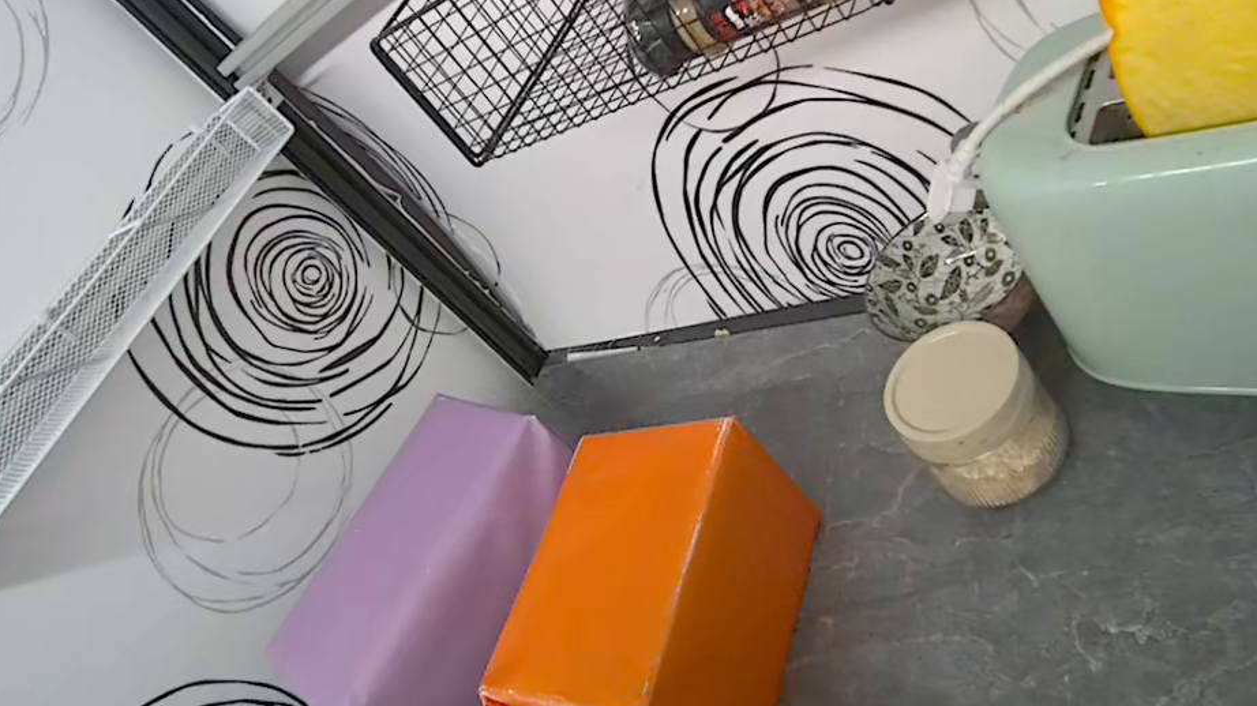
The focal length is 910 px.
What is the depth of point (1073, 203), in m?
0.430
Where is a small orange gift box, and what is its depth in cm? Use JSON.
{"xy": [635, 669], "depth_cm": 48.6}
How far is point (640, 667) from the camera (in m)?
0.486
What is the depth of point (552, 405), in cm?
93.2
